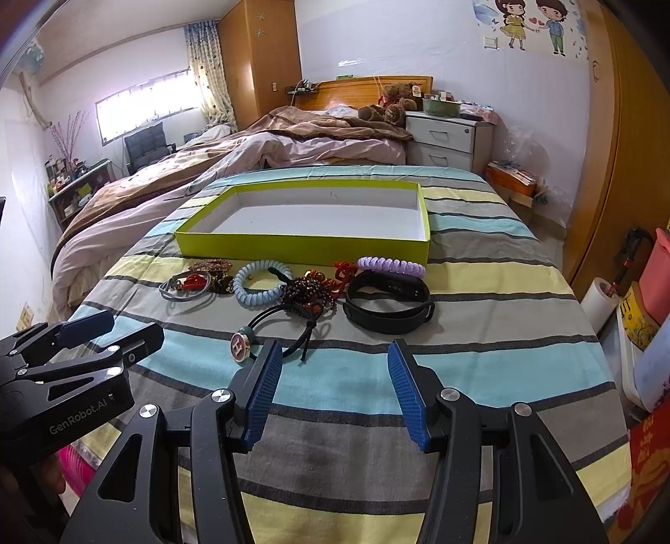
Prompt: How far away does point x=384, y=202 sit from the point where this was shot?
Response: Around 32.7 centimeters.

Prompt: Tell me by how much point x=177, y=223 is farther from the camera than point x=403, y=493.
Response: Around 26.2 centimeters.

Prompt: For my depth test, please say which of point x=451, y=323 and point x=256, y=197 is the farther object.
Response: Point x=256, y=197.

